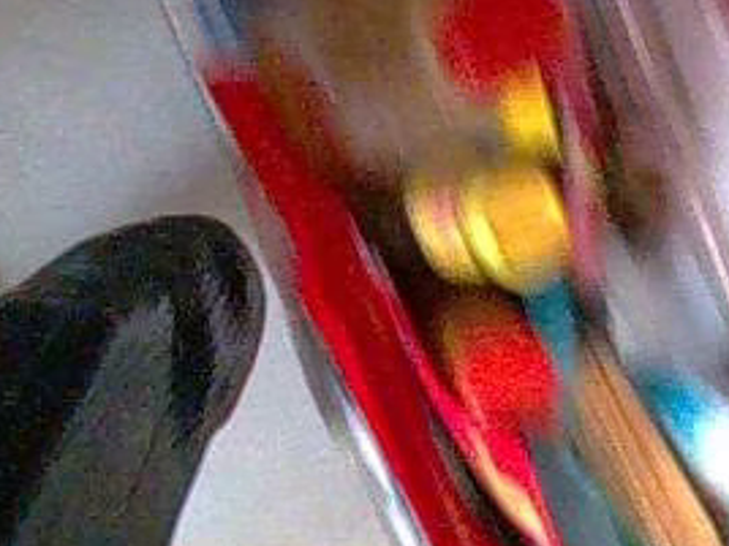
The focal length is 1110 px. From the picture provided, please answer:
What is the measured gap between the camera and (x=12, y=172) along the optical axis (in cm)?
63.1

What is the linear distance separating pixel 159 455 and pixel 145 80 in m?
0.580

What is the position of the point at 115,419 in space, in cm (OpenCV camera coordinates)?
(-1.6, 1.0, 7.8)

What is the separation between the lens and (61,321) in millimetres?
77

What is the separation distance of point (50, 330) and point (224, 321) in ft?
0.075

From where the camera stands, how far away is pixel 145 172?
2.139ft

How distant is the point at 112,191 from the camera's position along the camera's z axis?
64.9cm

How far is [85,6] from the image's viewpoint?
62.6 cm

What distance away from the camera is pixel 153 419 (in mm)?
85

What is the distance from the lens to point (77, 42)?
0.628m

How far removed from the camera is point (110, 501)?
0.078 meters

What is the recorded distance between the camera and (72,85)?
2.073 ft

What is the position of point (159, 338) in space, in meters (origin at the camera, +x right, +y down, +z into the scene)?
(-0.015, 0.005, 0.085)

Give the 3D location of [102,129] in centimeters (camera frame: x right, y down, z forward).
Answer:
(-14.7, -8.3, 64.0)
